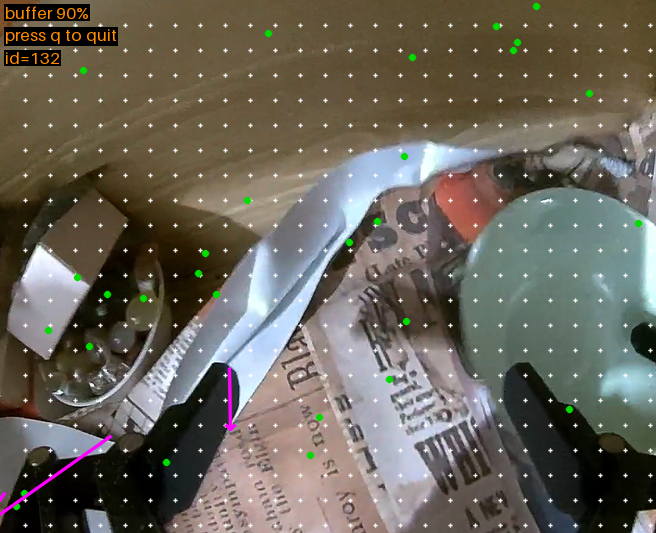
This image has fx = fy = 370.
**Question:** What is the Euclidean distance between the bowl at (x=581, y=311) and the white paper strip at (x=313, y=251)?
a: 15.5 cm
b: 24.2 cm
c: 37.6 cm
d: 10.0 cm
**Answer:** a: 15.5 cm

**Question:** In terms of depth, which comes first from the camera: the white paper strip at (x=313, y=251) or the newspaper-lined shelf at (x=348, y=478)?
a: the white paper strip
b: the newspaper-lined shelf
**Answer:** b: the newspaper-lined shelf

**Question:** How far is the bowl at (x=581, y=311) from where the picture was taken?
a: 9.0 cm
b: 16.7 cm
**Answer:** b: 16.7 cm

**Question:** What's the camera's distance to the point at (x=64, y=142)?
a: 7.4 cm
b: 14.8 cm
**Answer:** b: 14.8 cm

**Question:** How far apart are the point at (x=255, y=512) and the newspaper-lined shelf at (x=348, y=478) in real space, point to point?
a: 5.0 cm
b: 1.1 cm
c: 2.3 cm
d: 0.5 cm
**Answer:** a: 5.0 cm

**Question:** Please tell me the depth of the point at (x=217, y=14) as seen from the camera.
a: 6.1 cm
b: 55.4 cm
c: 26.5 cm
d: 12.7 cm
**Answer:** d: 12.7 cm

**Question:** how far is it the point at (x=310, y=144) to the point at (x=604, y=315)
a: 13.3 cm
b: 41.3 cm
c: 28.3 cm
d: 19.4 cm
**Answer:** d: 19.4 cm

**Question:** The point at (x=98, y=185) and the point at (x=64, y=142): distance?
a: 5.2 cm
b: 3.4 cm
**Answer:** b: 3.4 cm

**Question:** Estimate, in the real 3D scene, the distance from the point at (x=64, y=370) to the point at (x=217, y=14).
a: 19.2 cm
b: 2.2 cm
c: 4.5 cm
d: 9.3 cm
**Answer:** a: 19.2 cm

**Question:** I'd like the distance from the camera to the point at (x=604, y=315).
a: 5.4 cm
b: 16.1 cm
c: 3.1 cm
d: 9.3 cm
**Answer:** b: 16.1 cm

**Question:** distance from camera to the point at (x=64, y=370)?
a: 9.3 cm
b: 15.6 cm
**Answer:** b: 15.6 cm

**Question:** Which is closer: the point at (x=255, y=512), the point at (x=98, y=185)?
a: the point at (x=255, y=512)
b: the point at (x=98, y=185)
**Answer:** a: the point at (x=255, y=512)

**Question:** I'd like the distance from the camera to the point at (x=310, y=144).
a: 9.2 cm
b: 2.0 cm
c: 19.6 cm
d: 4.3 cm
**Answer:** c: 19.6 cm

